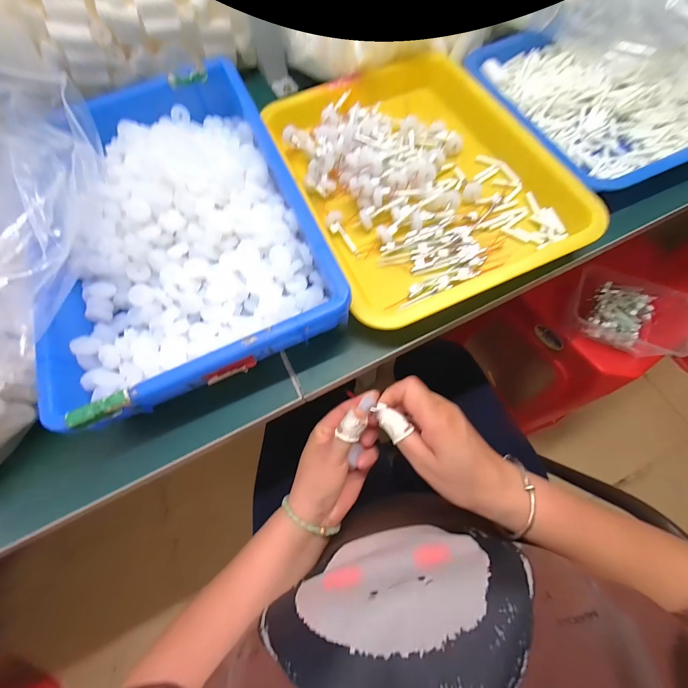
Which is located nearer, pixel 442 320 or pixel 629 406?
pixel 442 320

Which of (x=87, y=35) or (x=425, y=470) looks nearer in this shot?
(x=425, y=470)

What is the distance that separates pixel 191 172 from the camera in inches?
11.66

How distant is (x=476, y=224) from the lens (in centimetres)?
32.9

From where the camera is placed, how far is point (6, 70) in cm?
33.3

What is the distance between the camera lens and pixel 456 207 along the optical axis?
1.086 ft

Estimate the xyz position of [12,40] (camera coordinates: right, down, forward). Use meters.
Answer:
(-0.352, -0.322, 0.328)

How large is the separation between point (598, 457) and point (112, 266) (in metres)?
1.522

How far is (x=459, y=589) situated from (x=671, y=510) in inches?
48.30

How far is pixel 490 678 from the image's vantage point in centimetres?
16.9

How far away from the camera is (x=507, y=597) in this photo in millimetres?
196

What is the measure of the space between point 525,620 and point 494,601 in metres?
0.017

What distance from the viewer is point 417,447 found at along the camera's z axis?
26.7cm

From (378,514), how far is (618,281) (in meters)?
0.545

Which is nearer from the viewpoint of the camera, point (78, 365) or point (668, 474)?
point (78, 365)

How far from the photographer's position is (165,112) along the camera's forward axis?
375mm

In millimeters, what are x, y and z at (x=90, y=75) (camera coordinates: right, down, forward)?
(-308, -326, 375)

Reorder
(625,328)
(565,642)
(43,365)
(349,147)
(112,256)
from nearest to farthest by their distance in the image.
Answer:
(565,642), (43,365), (112,256), (349,147), (625,328)

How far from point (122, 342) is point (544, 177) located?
0.437m

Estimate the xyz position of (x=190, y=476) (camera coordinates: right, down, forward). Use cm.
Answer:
(-45.5, 39.3, 91.6)

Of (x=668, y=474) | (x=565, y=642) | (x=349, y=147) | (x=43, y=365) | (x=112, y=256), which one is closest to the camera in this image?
(x=565, y=642)

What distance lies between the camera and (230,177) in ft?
1.003

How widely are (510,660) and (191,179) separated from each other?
0.427 m
